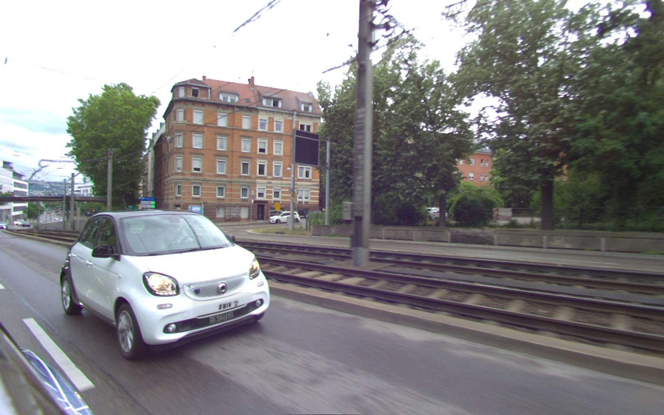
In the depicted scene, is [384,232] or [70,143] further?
[70,143]

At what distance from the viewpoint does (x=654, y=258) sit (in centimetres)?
1306

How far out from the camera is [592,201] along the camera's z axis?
2388 centimetres

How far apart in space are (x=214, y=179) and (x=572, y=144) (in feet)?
141

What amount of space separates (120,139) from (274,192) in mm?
25075

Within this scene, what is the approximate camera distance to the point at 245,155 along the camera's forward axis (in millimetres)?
50933

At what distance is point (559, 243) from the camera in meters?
15.6

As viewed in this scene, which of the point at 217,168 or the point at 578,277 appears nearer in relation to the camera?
the point at 578,277

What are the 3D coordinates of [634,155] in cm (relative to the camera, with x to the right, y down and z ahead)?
(1228, -199, 1377)

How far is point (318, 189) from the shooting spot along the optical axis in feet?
181

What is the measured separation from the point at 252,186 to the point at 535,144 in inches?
1605

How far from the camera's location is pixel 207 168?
4920 cm

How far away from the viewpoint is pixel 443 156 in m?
20.7

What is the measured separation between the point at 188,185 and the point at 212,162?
14.7 feet

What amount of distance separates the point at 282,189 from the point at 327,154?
24.0 metres

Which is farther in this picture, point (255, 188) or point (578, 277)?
point (255, 188)

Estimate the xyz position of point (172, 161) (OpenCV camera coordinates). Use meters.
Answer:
(-22.65, -6.42, 50.55)

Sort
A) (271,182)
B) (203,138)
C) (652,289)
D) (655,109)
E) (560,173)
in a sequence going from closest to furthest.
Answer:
(652,289) → (655,109) → (560,173) → (203,138) → (271,182)

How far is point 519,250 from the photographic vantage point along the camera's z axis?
15775mm

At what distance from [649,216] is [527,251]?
1130 centimetres

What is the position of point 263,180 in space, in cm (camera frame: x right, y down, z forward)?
(-951, -382, 5186)

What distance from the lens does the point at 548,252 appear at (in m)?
15.2

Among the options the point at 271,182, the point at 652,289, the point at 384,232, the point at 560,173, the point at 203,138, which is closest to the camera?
the point at 652,289
